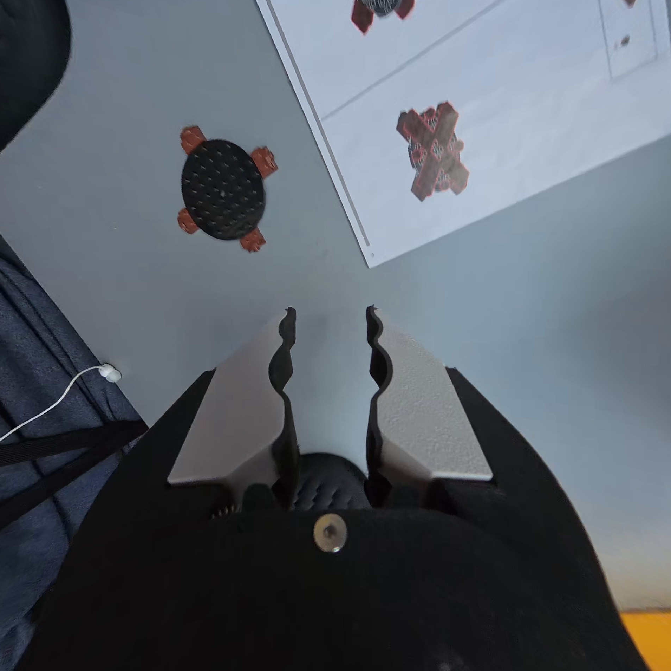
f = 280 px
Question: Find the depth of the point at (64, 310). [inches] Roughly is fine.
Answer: About 11 in.

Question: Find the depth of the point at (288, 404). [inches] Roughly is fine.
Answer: About 3 in.

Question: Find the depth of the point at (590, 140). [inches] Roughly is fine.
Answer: About 6 in.

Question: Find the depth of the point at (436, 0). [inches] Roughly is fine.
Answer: About 6 in.

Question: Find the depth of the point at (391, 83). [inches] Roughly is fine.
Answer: About 7 in.

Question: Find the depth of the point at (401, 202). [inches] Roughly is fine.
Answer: About 7 in.

